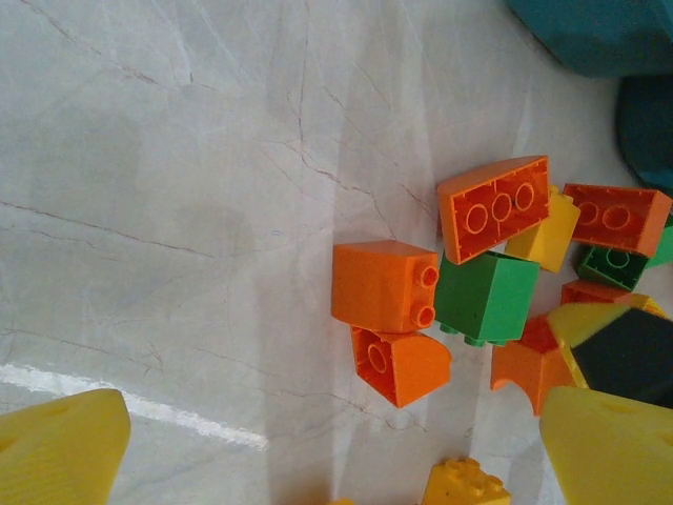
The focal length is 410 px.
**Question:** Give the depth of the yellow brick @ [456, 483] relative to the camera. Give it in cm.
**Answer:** Roughly 22.4 cm.

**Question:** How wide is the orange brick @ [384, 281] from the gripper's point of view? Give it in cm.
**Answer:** Roughly 4.2 cm.

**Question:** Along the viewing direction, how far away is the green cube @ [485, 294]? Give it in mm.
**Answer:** Roughly 181 mm.

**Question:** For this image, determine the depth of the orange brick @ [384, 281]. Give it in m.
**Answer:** Roughly 0.160 m.

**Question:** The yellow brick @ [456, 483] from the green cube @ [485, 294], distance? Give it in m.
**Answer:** Roughly 0.116 m.

